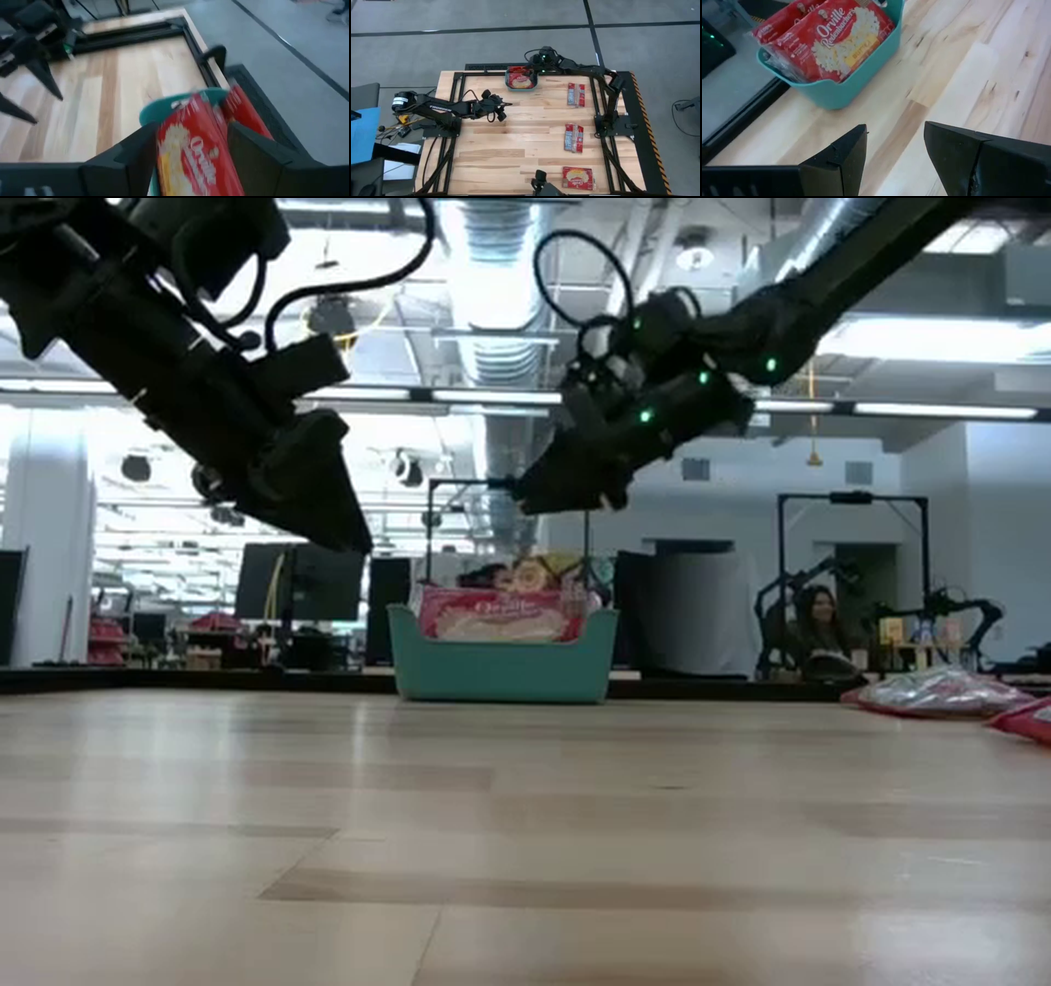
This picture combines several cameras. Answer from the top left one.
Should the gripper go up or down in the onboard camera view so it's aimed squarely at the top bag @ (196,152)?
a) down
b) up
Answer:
a) down
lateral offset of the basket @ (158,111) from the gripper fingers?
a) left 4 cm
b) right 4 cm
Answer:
a) left 4 cm
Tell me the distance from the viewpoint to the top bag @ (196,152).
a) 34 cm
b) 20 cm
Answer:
b) 20 cm
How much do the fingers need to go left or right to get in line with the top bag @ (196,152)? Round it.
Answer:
right 1 cm
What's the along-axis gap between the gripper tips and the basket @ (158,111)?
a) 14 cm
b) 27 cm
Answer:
a) 14 cm
